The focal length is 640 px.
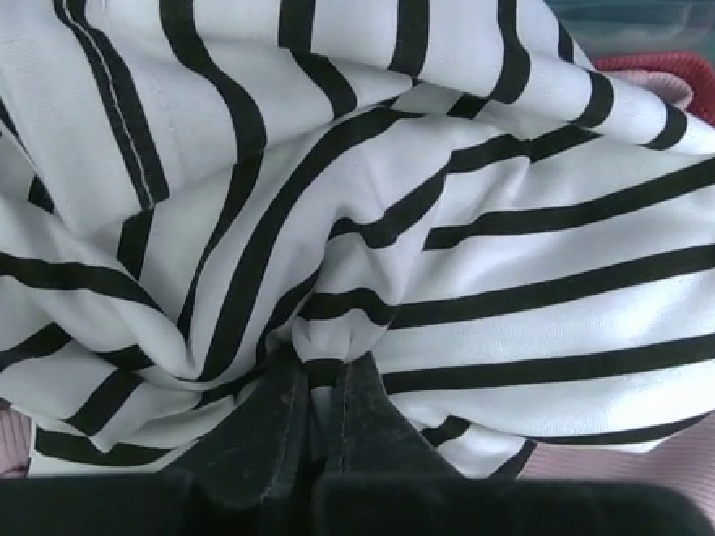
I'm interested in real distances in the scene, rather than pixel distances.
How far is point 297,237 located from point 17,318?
5.5 cm

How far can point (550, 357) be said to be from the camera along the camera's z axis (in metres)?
0.134

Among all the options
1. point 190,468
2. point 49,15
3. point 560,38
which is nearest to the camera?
point 190,468

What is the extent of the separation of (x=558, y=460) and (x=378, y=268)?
66 millimetres

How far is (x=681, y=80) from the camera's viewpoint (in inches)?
6.45

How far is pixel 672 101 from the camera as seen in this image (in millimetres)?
162

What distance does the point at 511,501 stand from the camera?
0.032 metres

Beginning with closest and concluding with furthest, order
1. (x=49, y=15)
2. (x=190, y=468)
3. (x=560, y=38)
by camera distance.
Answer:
(x=190, y=468) < (x=49, y=15) < (x=560, y=38)

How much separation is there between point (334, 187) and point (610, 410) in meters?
0.074

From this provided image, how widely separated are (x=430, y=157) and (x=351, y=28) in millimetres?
30

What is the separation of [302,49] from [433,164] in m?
0.034

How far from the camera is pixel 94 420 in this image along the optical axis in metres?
0.118

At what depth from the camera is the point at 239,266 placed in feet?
0.399

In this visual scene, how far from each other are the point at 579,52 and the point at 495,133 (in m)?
0.025

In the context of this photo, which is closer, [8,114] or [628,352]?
[8,114]

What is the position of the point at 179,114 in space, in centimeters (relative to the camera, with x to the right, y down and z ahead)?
(-3.2, -2.8, 11.5)

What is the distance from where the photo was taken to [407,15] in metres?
0.117

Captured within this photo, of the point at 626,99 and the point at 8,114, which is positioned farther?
the point at 626,99

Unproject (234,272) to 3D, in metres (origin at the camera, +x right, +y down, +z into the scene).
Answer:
(-0.024, 0.001, 0.121)

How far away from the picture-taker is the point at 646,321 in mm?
135

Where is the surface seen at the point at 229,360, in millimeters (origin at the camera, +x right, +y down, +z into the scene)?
(-25, 18, 122)

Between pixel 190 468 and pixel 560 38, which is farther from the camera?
pixel 560 38

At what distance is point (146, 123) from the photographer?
0.114 metres
